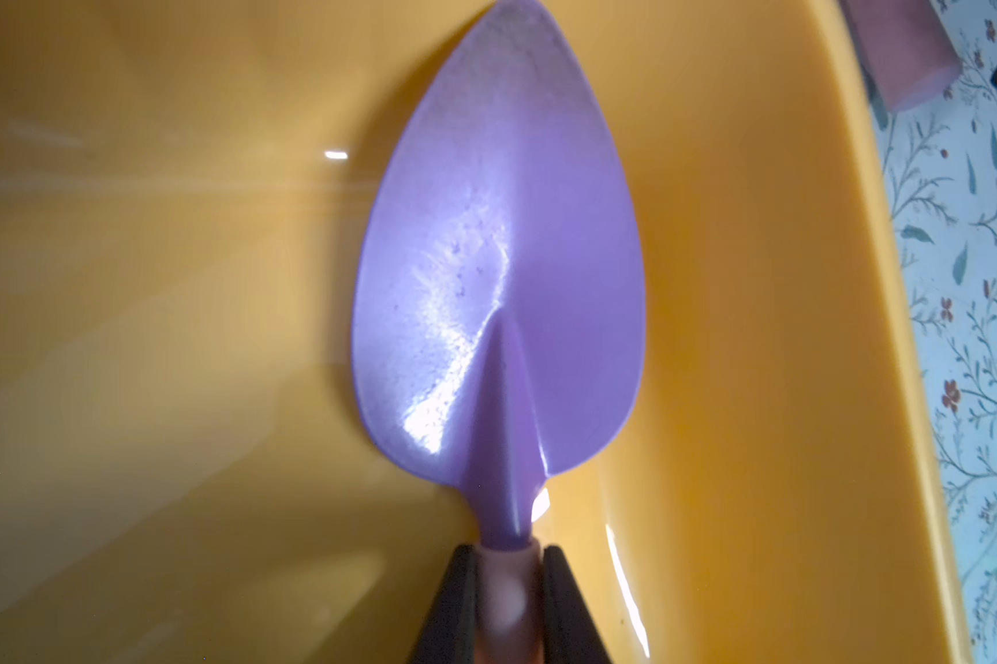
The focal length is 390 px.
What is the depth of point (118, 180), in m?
0.072
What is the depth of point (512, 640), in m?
0.080
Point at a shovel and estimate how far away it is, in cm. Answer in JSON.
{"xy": [501, 299], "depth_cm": 8.4}
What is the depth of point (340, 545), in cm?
9.4
